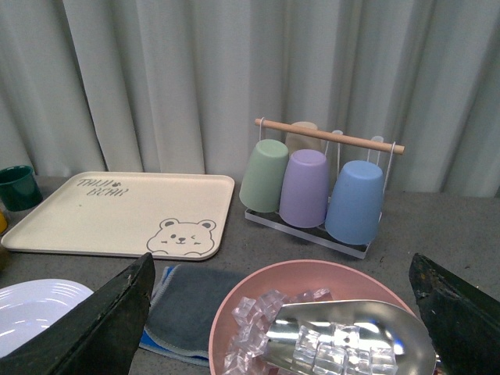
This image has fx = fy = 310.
Query: Say the move that gets the fingers lined up with the pink bowl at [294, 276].
Result: right by 4.2 centimetres, then down by 19.6 centimetres
Query: Can you tell me the distance from the gripper's fingers to the grey cloth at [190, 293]?
Result: ~35.7 centimetres
Query: Estimate how far from the lens the pink bowl is.
Result: ~36.0 centimetres
